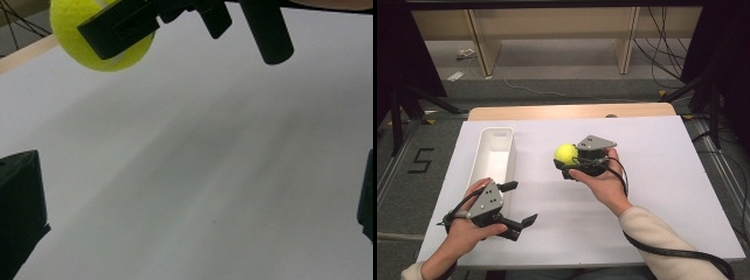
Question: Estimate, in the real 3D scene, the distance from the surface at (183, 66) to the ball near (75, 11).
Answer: Roughly 10.2in

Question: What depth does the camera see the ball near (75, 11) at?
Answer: Roughly 7.1in

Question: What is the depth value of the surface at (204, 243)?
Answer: Roughly 8.8in

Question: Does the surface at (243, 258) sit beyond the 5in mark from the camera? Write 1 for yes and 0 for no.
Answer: 1

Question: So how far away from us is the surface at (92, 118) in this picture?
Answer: Roughly 13.5in

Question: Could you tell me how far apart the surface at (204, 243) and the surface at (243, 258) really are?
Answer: Roughly 1.1in

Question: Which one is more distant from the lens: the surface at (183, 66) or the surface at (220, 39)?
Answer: The surface at (220, 39)

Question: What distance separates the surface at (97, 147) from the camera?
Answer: Roughly 12.1in

